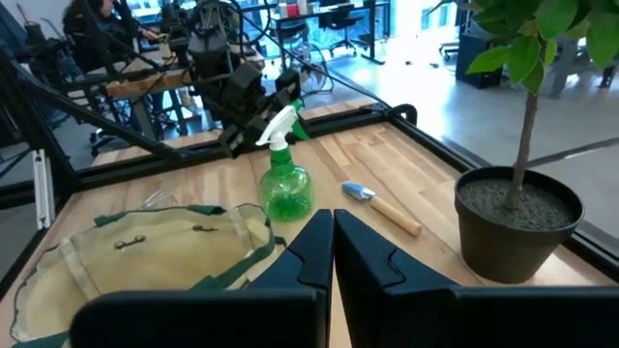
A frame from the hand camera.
The small trowel or the dark plant pot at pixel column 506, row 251: which one is nearer the fingertips?
Answer: dark plant pot
How far must the end effector move forward until its tips are level with the green spray bottle (centimeters)? Number only.
Answer: 35.2
Suppose you drive the end effector forward by 71 centimetres. Would you still come up short of the handle? Answer yes or no.
Answer: no
